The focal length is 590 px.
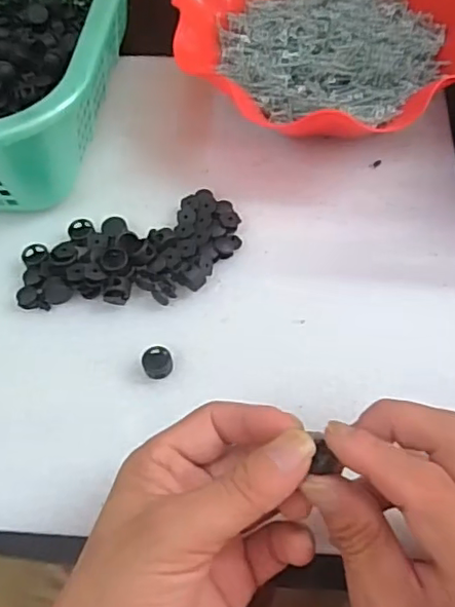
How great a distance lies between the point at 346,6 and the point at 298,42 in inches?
2.18

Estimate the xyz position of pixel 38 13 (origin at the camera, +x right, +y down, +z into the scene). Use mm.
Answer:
(-160, -246, 491)

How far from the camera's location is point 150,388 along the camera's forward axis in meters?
0.35

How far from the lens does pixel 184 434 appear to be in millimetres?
266

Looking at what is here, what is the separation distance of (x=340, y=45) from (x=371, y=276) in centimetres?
19.1

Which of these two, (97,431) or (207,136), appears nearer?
(97,431)

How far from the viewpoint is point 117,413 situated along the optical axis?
0.34m

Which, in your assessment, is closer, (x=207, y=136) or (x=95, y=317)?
(x=95, y=317)

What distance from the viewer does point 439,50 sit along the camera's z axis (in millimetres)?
418

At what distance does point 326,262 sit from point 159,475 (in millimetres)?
185

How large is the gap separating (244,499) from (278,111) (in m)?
0.29

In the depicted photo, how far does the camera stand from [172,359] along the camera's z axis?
35.0 centimetres

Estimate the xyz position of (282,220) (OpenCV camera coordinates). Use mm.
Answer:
(38, -57, 401)

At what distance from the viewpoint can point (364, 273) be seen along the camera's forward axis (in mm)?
374

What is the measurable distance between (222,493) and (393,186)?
0.27 m

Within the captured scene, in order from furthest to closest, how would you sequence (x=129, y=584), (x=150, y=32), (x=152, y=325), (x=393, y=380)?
1. (x=150, y=32)
2. (x=152, y=325)
3. (x=393, y=380)
4. (x=129, y=584)

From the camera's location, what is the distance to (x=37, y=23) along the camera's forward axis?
49.3cm

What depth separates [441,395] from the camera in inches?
12.74

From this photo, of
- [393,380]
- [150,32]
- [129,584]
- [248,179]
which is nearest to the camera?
[129,584]

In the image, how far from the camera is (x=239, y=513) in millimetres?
225

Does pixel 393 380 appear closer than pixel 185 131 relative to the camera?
Yes

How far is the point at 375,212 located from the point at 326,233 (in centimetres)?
4.0

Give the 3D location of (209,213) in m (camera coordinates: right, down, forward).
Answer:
(-0.012, -0.061, 0.394)
